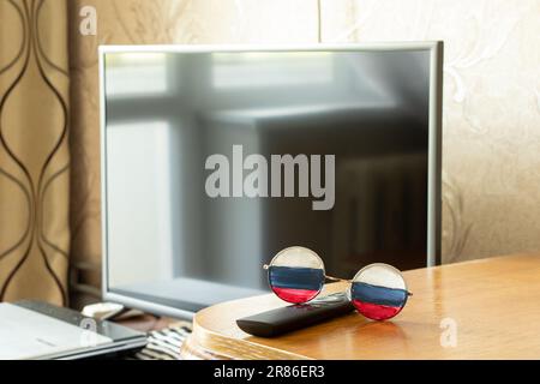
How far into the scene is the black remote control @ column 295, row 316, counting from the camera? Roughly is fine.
1.3 meters

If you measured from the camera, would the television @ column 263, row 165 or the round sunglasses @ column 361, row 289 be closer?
the round sunglasses

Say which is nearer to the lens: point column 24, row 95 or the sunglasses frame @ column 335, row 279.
the sunglasses frame @ column 335, row 279

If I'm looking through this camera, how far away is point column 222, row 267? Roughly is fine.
2.1 meters

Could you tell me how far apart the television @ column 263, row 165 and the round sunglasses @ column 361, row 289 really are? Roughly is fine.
0.7 meters

